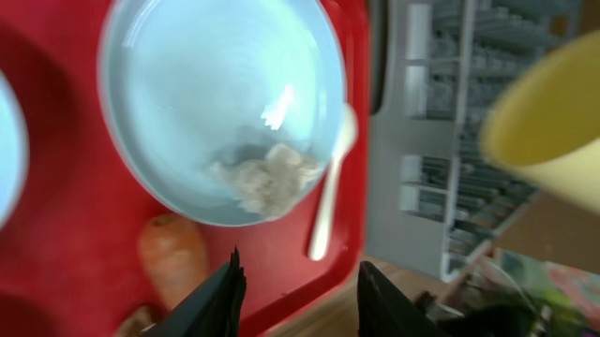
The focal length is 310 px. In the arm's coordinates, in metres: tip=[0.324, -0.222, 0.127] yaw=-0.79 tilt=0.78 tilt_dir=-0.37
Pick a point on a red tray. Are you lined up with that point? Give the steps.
Red tray: at (73, 282)
Where the gripper would land if it went straight down: (167, 199)
Offset right in the picture ≈ -0.048 m
Offset up in the picture ≈ -0.045 m
Picture right, in the arm's axes = (cos(yaw), sin(yaw)) = (cos(-0.79), sin(-0.79)) = (0.704, -0.710)
Picture up, in the arm's axes = (-sin(yaw), cos(yaw)) = (0.710, 0.704)
Move = offset right * picture right + offset up * picture up = -0.048 * (0.704, -0.710) + (-0.045) * (0.710, 0.704) = (-0.066, 0.002) m
New position = tip + move = (0.324, -0.222) + (-0.066, 0.002) = (0.258, -0.220) m
Length of the move = sqrt((-0.066)^2 + 0.002^2) = 0.066 m
Lined up (within 0.02 m)? 0.066 >= 0.02, so no
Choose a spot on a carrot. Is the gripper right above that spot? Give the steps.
Carrot: at (172, 247)
Where the gripper would land if it went straight down: (167, 199)
Offset right in the picture ≈ -0.003 m
Offset up in the picture ≈ -0.025 m
Picture right, in the arm's axes = (cos(yaw), sin(yaw)) = (cos(-0.79), sin(-0.79)) = (0.704, -0.710)
Picture up, in the arm's axes = (-sin(yaw), cos(yaw)) = (0.710, 0.704)
Move = offset right * picture right + offset up * picture up = -0.003 * (0.704, -0.710) + (-0.025) * (0.710, 0.704) = (-0.020, -0.015) m
New position = tip + move = (0.324, -0.222) + (-0.020, -0.015) = (0.304, -0.237) m
Length of the move = sqrt((-0.020)^2 + (-0.015)^2) = 0.025 m
Lined up (within 0.02 m)? 0.025 >= 0.02, so no
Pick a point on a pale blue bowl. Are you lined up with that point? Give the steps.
Pale blue bowl: at (221, 69)
Where the gripper would land if it went straight down: (167, 199)
Offset right in the picture ≈ 0.046 m
Offset up in the picture ≈ 0.082 m
Picture right, in the arm's axes = (cos(yaw), sin(yaw)) = (cos(-0.79), sin(-0.79)) = (0.704, -0.710)
Picture up, in the arm's axes = (-sin(yaw), cos(yaw)) = (0.710, 0.704)
Move = offset right * picture right + offset up * picture up = 0.046 * (0.704, -0.710) + 0.082 * (0.710, 0.704) = (0.091, 0.025) m
New position = tip + move = (0.324, -0.222) + (0.091, 0.025) = (0.415, -0.197) m
Length of the move = sqrt(0.091^2 + 0.025^2) = 0.094 m
Lined up (within 0.02 m)? 0.094 >= 0.02, so no
